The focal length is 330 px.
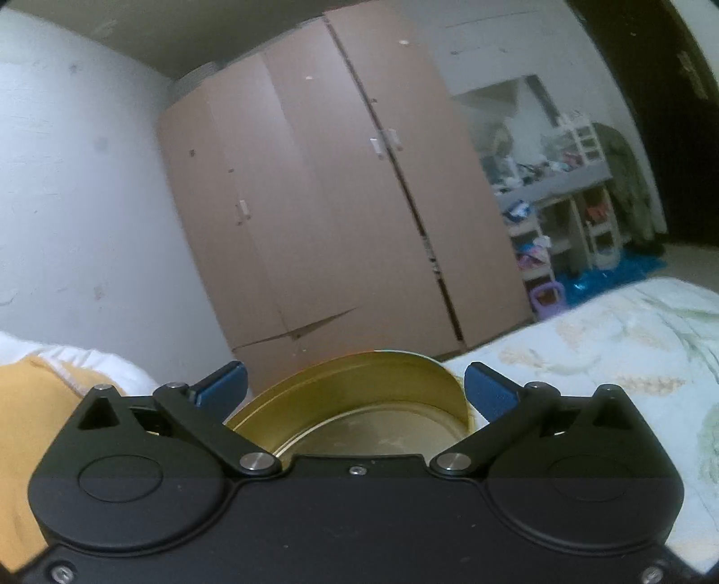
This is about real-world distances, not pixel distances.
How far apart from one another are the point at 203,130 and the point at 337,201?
3.089 feet

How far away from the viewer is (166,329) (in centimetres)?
144.2

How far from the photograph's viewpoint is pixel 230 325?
185.3 cm

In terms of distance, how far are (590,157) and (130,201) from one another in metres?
2.636

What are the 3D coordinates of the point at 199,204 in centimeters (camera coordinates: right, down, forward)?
(-90.6, -45.5, 173.9)

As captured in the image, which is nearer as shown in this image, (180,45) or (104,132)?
(104,132)

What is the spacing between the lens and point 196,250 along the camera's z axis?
179.6 centimetres

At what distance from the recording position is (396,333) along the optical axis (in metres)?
1.658

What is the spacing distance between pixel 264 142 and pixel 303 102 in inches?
11.74

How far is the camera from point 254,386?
190.7cm

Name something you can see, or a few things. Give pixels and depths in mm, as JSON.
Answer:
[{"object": "wardrobe", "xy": [314, 202], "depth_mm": 1626}]

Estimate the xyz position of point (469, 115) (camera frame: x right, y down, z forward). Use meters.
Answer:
(0.778, -1.160, 2.010)

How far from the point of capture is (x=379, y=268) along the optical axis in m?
1.619

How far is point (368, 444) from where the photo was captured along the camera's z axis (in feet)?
1.094

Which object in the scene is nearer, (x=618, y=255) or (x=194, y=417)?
(x=194, y=417)

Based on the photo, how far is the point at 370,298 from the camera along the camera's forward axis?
5.420 feet

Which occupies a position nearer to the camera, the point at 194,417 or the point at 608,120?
the point at 194,417

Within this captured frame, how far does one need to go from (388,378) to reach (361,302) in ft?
4.266
